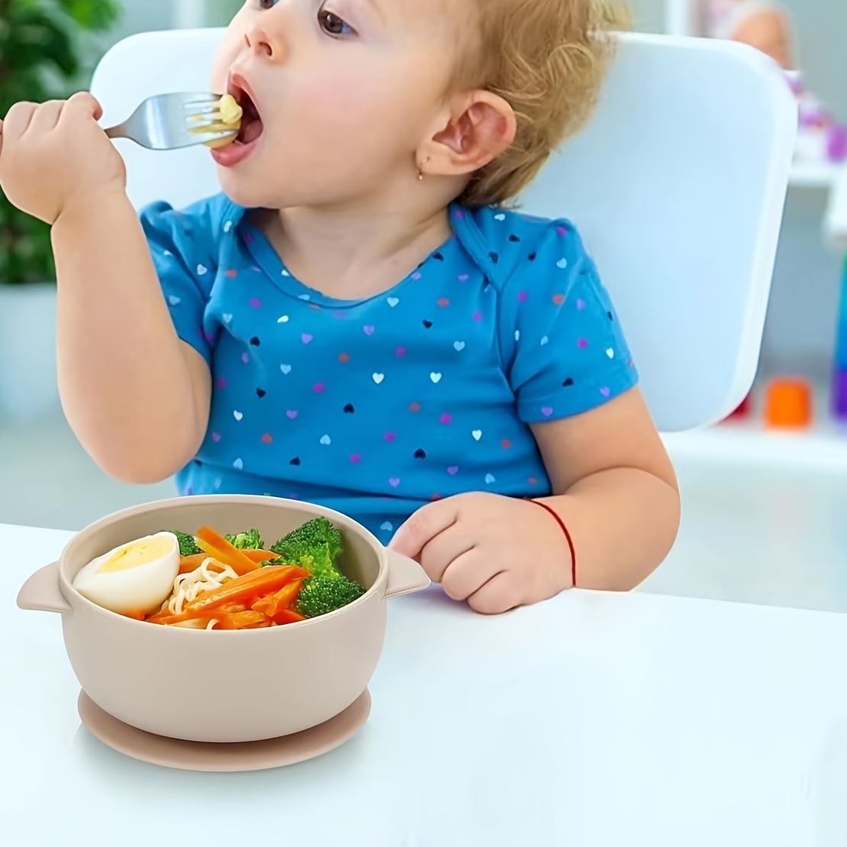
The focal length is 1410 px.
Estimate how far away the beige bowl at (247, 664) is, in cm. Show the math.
Opposite edges: (23, 584), (428, 584)
True size ≈ 14.4 cm
Apparent size = 428 - 23 = 405 px
Depth = focal length · true size / apparent size = 1410 · 14.4 / 405 = 50.1 cm
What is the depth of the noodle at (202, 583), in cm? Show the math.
Opposite edges: (161, 611), (232, 567)
True size ≈ 3.3 cm
Apparent size = √((232 - 161)² + (611 - 567)²) = 84 px
Depth = focal length · true size / apparent size = 1410 · 3.3 / 84 = 55.4 cm
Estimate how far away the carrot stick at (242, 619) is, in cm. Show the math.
Opposite edges: (212, 627), (271, 622)
True size ≈ 2.2 cm
Apparent size = √((271 - 212)² + (627 - 622)²) = 59 px
Depth = focal length · true size / apparent size = 1410 · 2.2 / 59 = 52.6 cm
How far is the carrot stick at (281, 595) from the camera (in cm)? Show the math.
Opposite edges: (263, 615), (309, 573)
True size ≈ 2.4 cm
Apparent size = √((309 - 263)² + (615 - 573)²) = 62 px
Depth = focal length · true size / apparent size = 1410 · 2.4 / 62 = 54.6 cm
